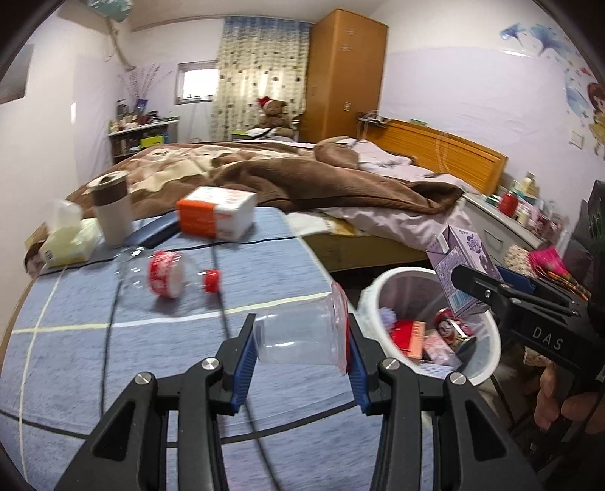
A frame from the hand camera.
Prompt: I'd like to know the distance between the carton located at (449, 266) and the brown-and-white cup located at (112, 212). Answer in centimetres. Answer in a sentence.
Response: Taking depth into account, the carton located at (449, 266) and the brown-and-white cup located at (112, 212) are 49.5 cm apart.

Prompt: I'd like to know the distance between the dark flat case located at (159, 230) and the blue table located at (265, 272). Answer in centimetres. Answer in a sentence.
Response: Taking depth into account, the dark flat case located at (159, 230) and the blue table located at (265, 272) are 22.4 cm apart.

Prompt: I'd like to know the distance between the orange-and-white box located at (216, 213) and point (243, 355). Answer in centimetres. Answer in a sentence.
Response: Taking depth into account, the orange-and-white box located at (216, 213) and point (243, 355) are 33.7 cm apart.

